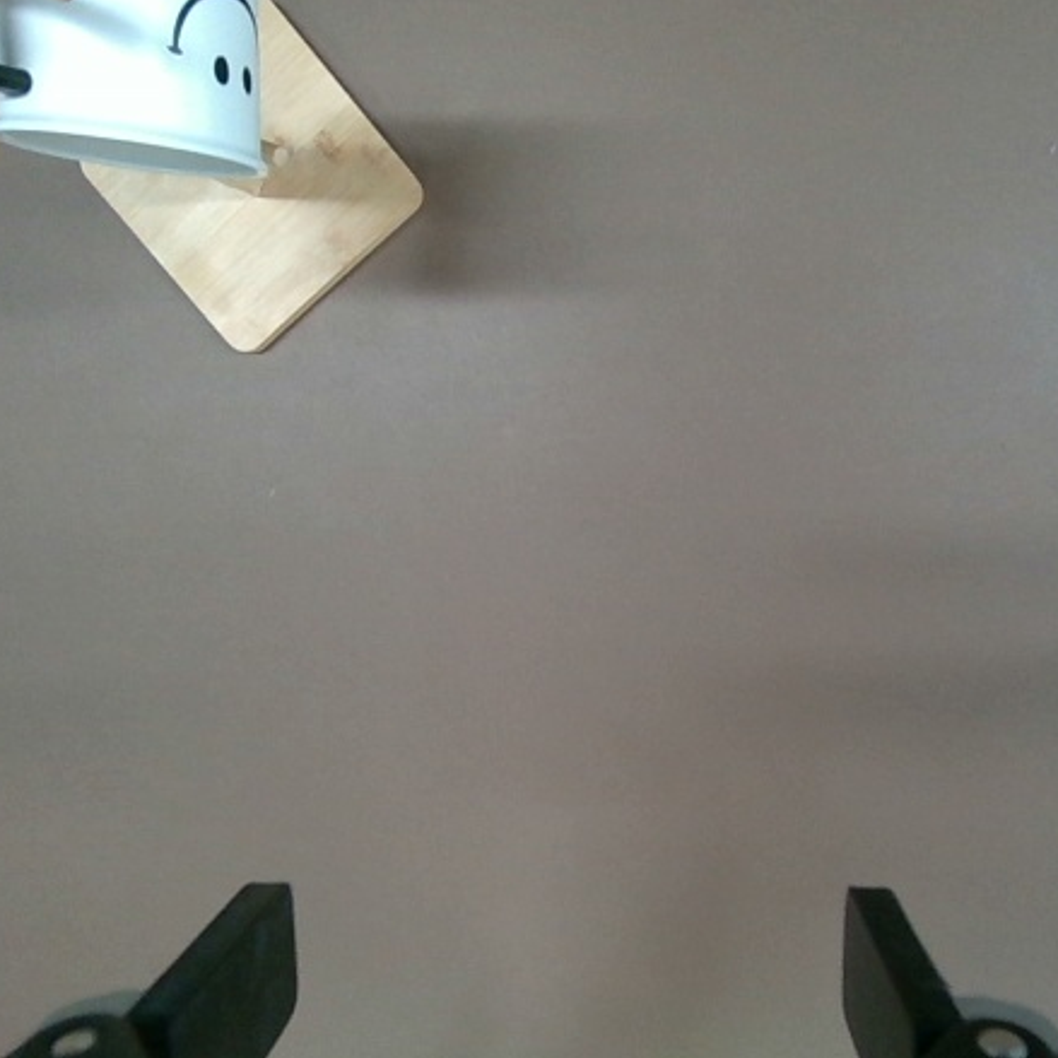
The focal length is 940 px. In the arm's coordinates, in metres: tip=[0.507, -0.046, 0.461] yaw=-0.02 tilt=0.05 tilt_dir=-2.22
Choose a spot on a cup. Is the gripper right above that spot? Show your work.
Cup: at (131, 80)
Where the gripper would land: (635, 586)
Error right in the image ~ -0.160 m
Error up in the image ~ 0.215 m
Image right, in the arm's axes = (cos(yaw), sin(yaw)) = (cos(-0.02), sin(-0.02)) = (1.000, -0.020)
Image up, in the arm's axes = (-sin(yaw), cos(yaw)) = (0.020, 1.000)
Move = error right * image right + error up * image up = -0.160 * (1.000, -0.020) + 0.215 * (0.020, 1.000) = (-0.156, 0.218) m
New position = tip + move = (0.507, -0.046) + (-0.156, 0.218) = (0.351, 0.172) m
Length of the move = sqrt((-0.156)**2 + 0.218**2) = 0.268 m
Lined up (within 0.02 m)? 0.268 >= 0.02, so no
